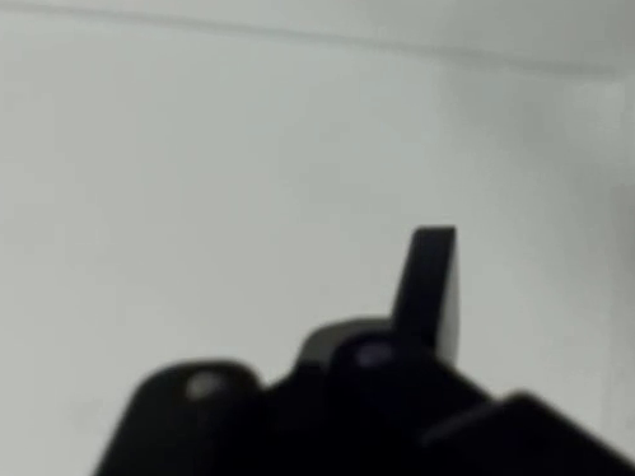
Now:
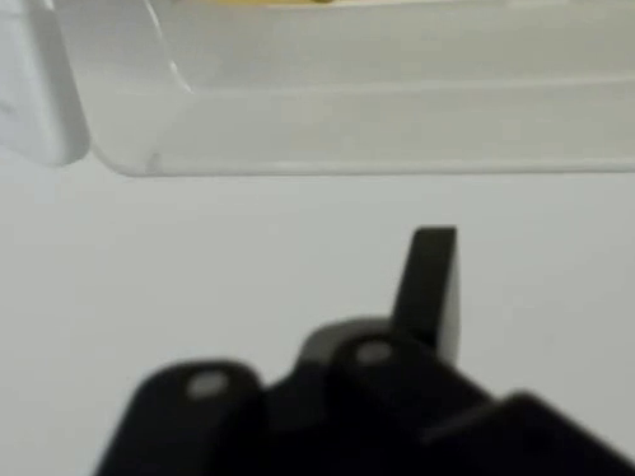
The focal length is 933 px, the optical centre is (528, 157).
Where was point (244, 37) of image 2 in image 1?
hidden
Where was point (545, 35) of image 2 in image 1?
hidden
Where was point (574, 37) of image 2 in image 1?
hidden
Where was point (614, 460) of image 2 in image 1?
on the gripper
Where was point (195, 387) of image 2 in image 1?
on the gripper
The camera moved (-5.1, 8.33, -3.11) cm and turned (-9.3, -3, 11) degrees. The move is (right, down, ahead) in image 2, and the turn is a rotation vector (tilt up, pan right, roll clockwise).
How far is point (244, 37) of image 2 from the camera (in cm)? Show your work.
Same point in image 1: hidden, so can't triangulate
Estimated depth ~ 42.1 cm
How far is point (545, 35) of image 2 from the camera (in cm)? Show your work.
Same point in image 1: hidden, so can't triangulate
Estimated depth ~ 40.3 cm
